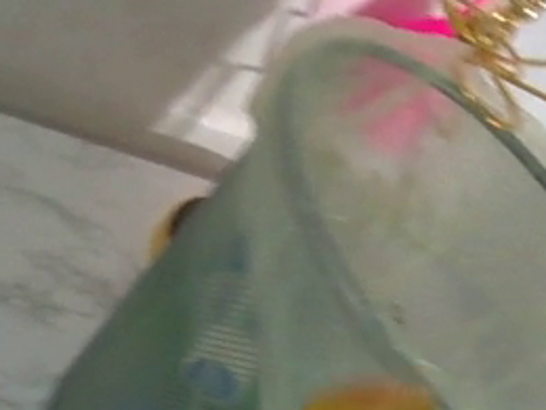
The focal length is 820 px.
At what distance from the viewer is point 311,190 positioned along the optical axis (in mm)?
314

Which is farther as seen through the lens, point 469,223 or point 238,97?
point 238,97

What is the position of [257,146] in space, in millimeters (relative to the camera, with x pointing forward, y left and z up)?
(348, 6, 24)

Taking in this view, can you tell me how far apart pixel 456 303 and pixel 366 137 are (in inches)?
4.80

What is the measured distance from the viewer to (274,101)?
35.3 centimetres

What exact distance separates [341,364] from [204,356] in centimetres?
8.8

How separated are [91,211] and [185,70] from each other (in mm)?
144

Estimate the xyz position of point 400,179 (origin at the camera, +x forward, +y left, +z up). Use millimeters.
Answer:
(515, -79, 15)

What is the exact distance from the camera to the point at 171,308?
395mm

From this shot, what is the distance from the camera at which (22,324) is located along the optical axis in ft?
1.782

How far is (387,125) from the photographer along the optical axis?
48.7cm

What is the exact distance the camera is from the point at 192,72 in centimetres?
70.5

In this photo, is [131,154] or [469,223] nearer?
[469,223]

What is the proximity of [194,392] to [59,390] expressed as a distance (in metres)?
0.165

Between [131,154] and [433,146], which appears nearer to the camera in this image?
[433,146]

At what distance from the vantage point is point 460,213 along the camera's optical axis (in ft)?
1.700

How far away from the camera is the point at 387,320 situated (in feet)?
0.964

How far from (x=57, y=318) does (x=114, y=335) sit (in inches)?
5.25

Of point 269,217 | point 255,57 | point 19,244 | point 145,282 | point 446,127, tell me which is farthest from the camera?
point 255,57

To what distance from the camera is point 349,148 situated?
49.0 cm

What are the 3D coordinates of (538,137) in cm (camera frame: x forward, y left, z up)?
(50.4, -16.1, 4.0)

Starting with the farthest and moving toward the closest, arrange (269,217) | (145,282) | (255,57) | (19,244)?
(255,57), (19,244), (145,282), (269,217)
